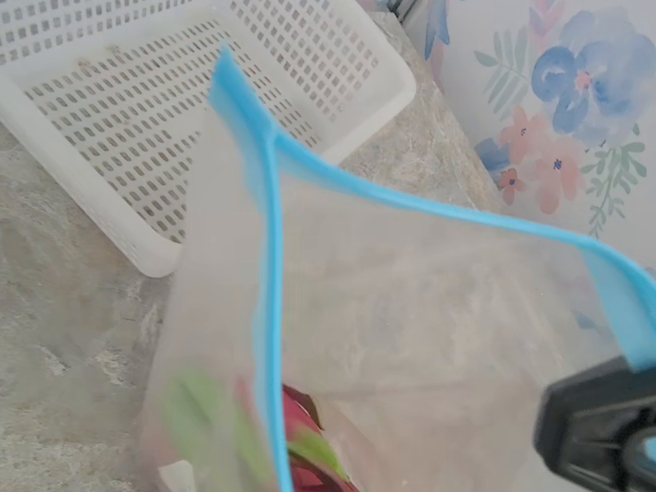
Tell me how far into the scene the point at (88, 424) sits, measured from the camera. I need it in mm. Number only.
318
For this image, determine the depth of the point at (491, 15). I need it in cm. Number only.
72.5
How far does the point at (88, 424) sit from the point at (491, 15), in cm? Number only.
68.7
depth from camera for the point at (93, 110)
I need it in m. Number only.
0.434
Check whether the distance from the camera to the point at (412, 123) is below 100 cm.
Yes
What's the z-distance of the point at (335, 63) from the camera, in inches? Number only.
21.3
